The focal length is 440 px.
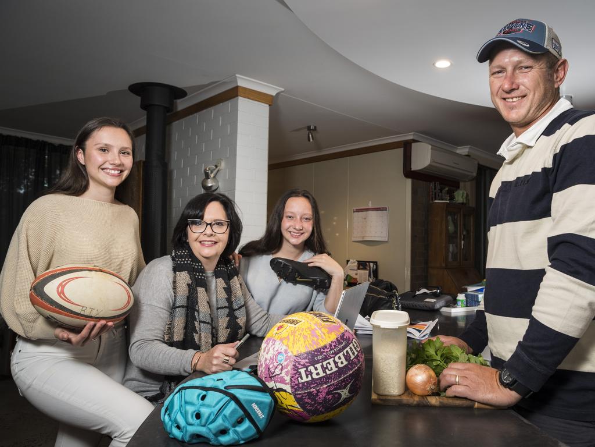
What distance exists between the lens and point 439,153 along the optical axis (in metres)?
6.04

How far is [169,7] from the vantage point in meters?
2.83

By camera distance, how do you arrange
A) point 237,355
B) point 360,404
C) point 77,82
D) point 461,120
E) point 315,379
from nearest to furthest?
point 315,379, point 360,404, point 237,355, point 77,82, point 461,120

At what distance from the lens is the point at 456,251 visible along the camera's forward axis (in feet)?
22.0

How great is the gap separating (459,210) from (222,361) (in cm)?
611

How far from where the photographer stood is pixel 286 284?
86.6 inches

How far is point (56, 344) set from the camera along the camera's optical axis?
5.09 ft

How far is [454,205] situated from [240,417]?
630 centimetres

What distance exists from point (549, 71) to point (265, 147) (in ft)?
11.2

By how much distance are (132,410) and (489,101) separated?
146 inches

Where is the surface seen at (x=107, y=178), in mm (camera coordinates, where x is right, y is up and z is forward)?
(-762, 179, 1759)

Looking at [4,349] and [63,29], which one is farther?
[4,349]

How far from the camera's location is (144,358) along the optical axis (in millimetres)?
1437

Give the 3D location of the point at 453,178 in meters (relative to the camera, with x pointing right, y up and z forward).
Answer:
(2.42, 0.69, 6.79)

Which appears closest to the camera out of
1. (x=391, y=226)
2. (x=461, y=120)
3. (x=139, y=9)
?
(x=139, y=9)

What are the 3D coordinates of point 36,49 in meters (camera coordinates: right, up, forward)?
(-2.10, 1.40, 3.52)

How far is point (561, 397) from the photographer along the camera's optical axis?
105cm

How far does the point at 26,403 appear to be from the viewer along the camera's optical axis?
366 cm

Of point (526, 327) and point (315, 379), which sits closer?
point (315, 379)

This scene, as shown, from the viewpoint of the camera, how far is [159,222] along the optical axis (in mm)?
4254

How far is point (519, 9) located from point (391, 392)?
7.35 feet

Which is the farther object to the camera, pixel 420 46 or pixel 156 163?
pixel 156 163

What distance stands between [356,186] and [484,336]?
5535mm
